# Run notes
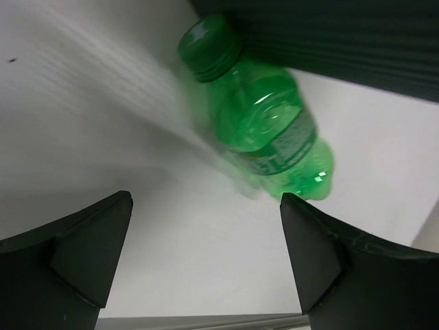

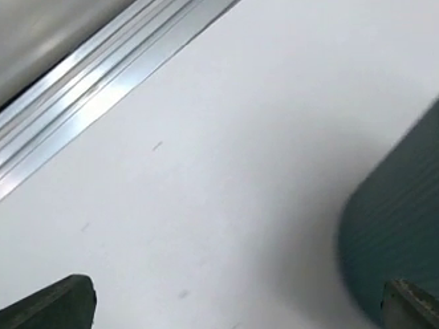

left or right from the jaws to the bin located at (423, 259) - right
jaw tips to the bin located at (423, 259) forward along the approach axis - 9 cm
